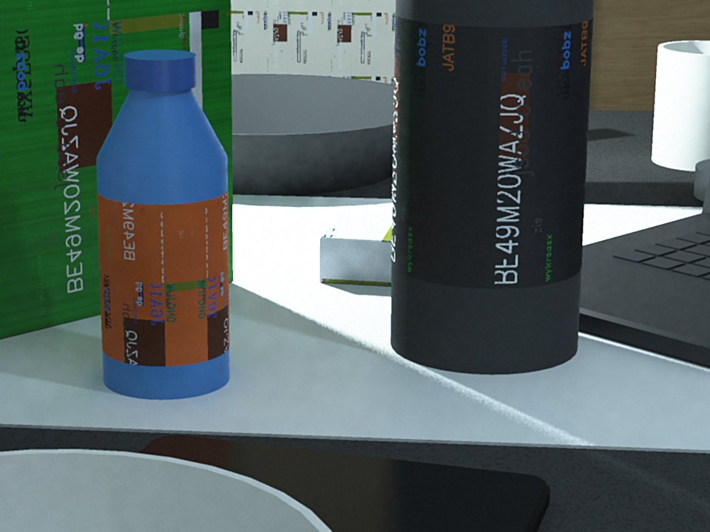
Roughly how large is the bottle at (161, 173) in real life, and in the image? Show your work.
Real size: about 14.8 cm
Opposite edges: (160, 49), (165, 399)
Apparent size = sqrt((165 - 160)^2 + (399 - 49)^2) = 350 px
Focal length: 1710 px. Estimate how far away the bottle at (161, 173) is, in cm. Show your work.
Depth = focal length * real size / apparent size = 1710 * 14.8 / 350 = 72.3 cm
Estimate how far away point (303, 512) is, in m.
0.458
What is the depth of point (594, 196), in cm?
111.2
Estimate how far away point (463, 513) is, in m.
0.599
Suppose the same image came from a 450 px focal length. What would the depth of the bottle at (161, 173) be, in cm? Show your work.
Depth = focal length * real size / apparent size = 450 * 14.8 / 350 = 19.0 cm
